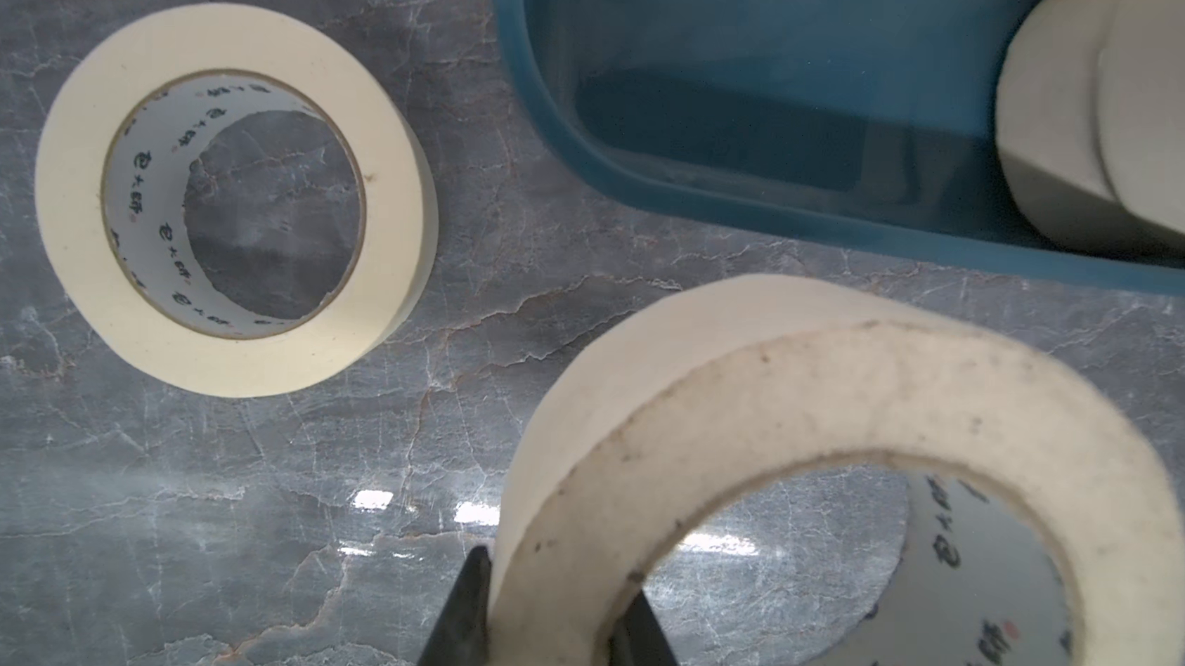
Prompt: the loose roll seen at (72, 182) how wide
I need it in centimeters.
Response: 12 cm

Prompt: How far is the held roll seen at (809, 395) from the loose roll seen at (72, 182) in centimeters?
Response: 20 cm

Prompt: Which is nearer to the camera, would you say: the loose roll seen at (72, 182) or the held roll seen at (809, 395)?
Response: The held roll

